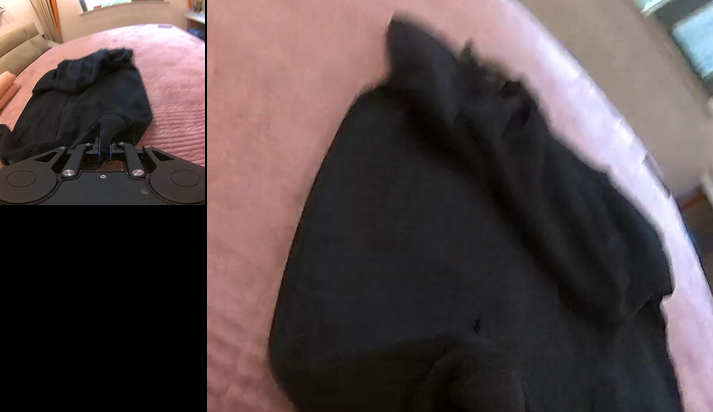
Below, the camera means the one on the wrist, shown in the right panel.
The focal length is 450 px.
<question>Let me know the depth of the spot at (423, 122). (in mm)</question>
<answer>366</answer>
<question>Compute the depth of the spot at (492, 93) in camera coordinates. (in mm)</question>
<answer>510</answer>
<question>What's the distance to the spot at (700, 221) from the camera position? (in mm)</question>
<answer>2370</answer>
